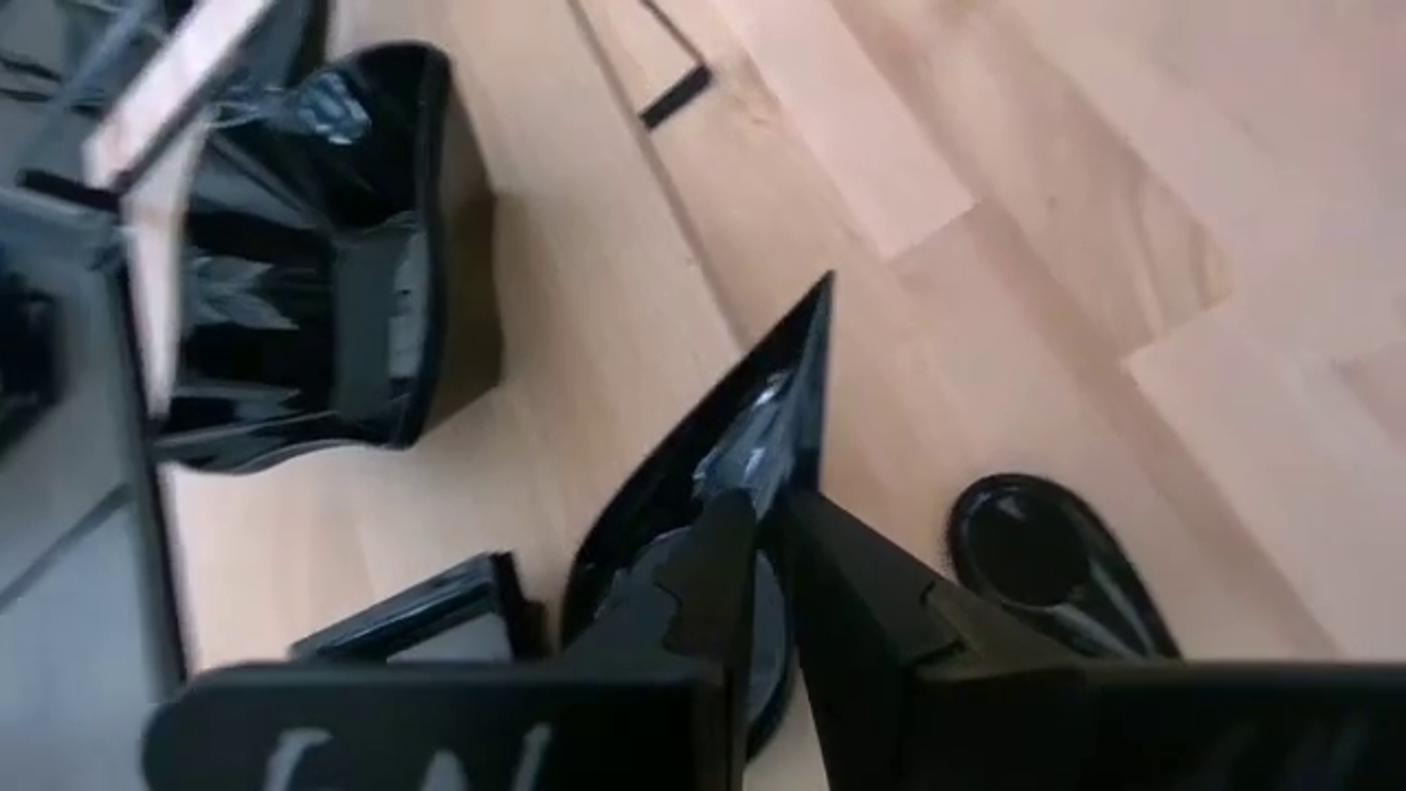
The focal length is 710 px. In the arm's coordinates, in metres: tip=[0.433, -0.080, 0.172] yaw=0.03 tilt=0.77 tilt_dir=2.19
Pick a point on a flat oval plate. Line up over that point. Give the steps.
Flat oval plate: pixel (1044, 548)
Spot straight below the gripper: (967, 568)
Error right in the image ≈ 0.026 m
Error up in the image ≈ 0.005 m
Image right, in the arm's axes = (cos(yaw), sin(yaw)) = (cos(0.03), sin(0.03)) = (1.000, 0.030)
Image up, in the arm's axes = (-sin(yaw), cos(yaw)) = (-0.030, 1.000)
Move = error right × image right + error up × image up = 0.026 × (1.000, 0.030) + 0.005 × (-0.030, 1.000) = (0.026, 0.006) m
Target = tip + move = (0.433, -0.080) + (0.026, 0.006) = (0.459, -0.074) m
Distance to move = √(0.026² + 0.006²) = 0.027 m
Already lined up (within 0.02 m)? 0.027 ≥ 0.02, so no
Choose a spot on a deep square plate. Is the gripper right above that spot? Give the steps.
Deep square plate: pixel (330, 242)
Spot straight below the gripper: (967, 568)
Error right in the image ≈ -0.130 m
Error up in the image ≈ 0.083 m
Image right, in the arm's axes = (cos(yaw), sin(yaw)) = (cos(0.03), sin(0.03)) = (1.000, 0.030)
Image up, in the arm's axes = (-sin(yaw), cos(yaw)) = (-0.030, 1.000)
Move = error right × image right + error up × image up = -0.130 × (1.000, 0.030) + 0.083 × (-0.030, 1.000) = (-0.132, 0.079) m
Target = tip + move = (0.433, -0.080) + (-0.132, 0.079) = (0.301, -0.001) m
Distance to move = √((-0.132)² + 0.079²) = 0.154 m
Lined up (within 0.02 m)? 0.154 ≥ 0.02, so no
